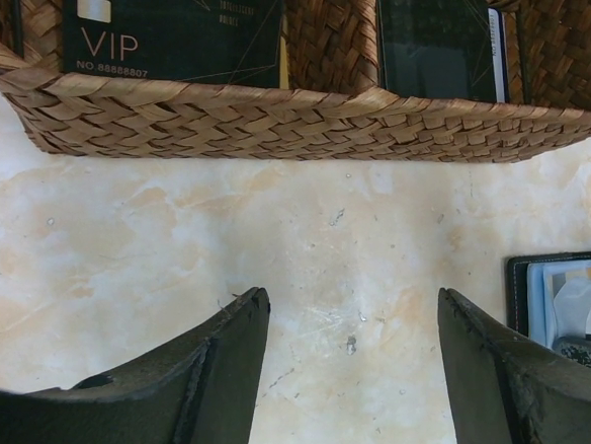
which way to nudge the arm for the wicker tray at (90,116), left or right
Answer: left
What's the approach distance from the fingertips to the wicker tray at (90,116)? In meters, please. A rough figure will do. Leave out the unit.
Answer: 0.03
